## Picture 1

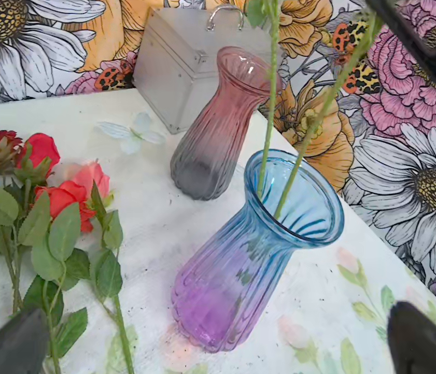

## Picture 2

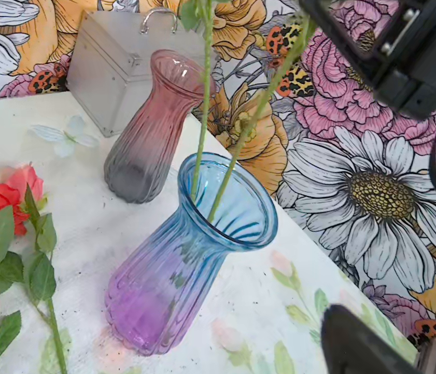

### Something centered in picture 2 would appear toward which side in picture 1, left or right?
right

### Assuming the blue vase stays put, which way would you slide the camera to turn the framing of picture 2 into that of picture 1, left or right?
left

